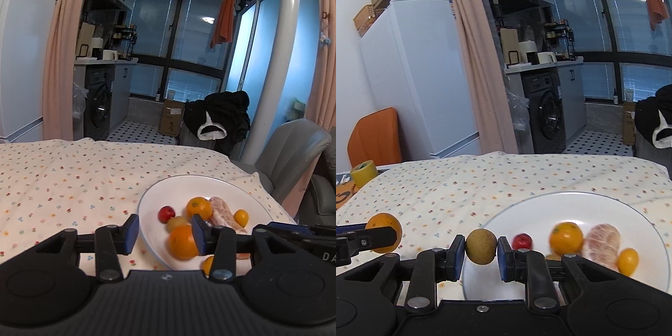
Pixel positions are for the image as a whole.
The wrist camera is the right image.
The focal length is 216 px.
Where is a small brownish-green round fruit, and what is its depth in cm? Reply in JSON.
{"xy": [481, 246], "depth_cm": 12.7}
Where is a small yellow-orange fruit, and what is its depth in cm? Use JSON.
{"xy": [627, 261], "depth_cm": 16.8}
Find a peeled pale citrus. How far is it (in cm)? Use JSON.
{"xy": [604, 244], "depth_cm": 19.6}
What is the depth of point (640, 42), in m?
1.443
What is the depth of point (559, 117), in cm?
185.8
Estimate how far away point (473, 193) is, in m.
0.379
